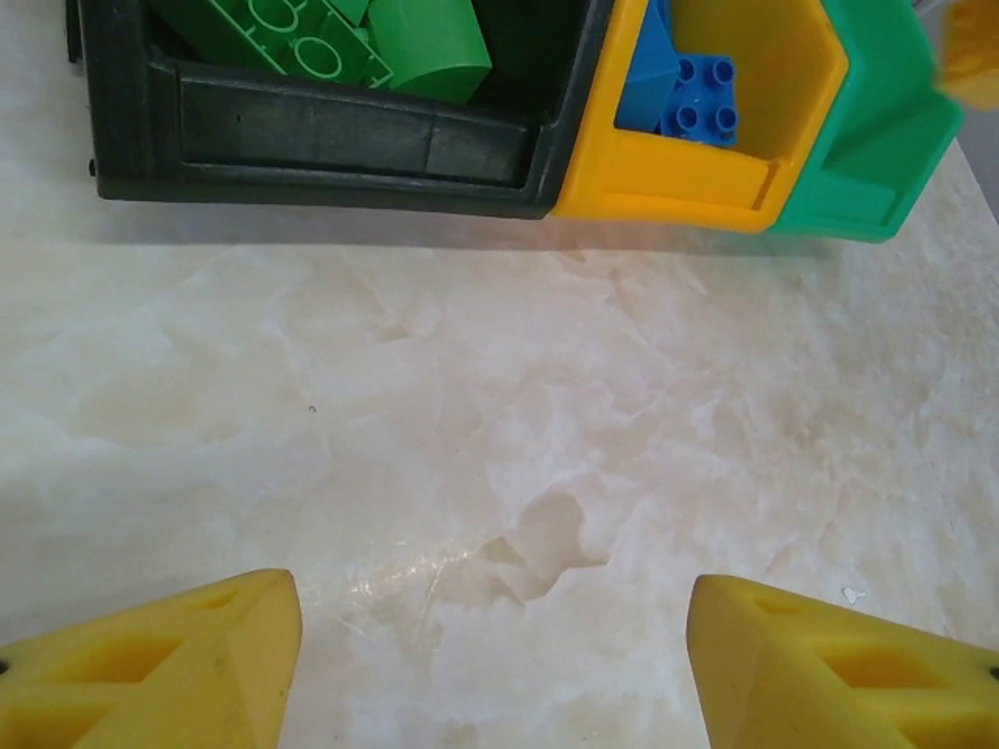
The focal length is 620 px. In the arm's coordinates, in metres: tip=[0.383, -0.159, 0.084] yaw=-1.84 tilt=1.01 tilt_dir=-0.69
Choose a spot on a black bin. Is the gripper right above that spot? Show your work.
Black bin: at (314, 141)
Spot straight below the gripper: (336, 622)
Gap right in the image: about -0.032 m
Gap up in the image: about 0.103 m
Image right, in the arm's axes = (cos(yaw), sin(yaw)) = (cos(-1.84), sin(-1.84)) = (-0.266, -0.964)
Image up, in the arm's axes = (-sin(yaw), cos(yaw)) = (0.964, -0.266)
Move = gap right * image right + gap up * image up = -0.032 * (-0.266, -0.964) + 0.103 * (0.964, -0.266) = (0.108, 0.003) m
New position = tip + move = (0.383, -0.159) + (0.108, 0.003) = (0.491, -0.156) m
Distance to move = sqrt(0.108^2 + 0.003^2) = 0.108 m
Lined up (within 0.02 m)? 0.108 >= 0.02, so no
